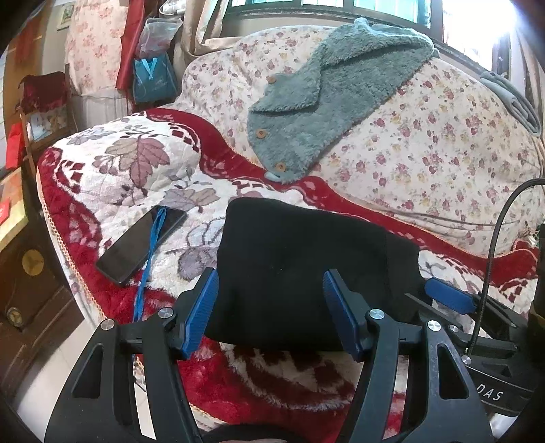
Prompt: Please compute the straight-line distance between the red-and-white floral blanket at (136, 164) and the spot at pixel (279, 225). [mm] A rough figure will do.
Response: About 350 millimeters.

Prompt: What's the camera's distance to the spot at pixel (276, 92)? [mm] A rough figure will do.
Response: About 510 millimeters.

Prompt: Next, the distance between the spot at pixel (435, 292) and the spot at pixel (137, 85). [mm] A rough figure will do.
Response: About 1163 millimeters.

